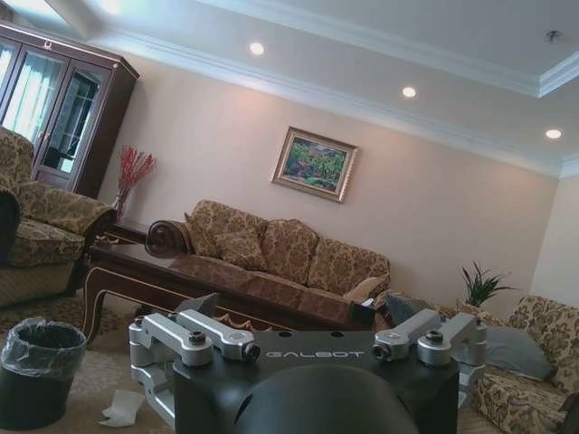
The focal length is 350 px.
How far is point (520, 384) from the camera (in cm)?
172.7
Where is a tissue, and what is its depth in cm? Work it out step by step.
Position in the image: (121, 407)
Edge pixels: (111, 404), (136, 415)
Span in pixels = sqrt((136 - 111)^2 + (415 - 404)^2) = 27 px
True span: about 9.7 cm
Depth = focal length * true span / span in pixels = 350 * 9.7 / 27 = 125.7 cm
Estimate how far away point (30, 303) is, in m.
2.042
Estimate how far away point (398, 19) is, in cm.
260.7
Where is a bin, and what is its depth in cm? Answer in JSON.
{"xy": [37, 369], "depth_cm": 108.2}
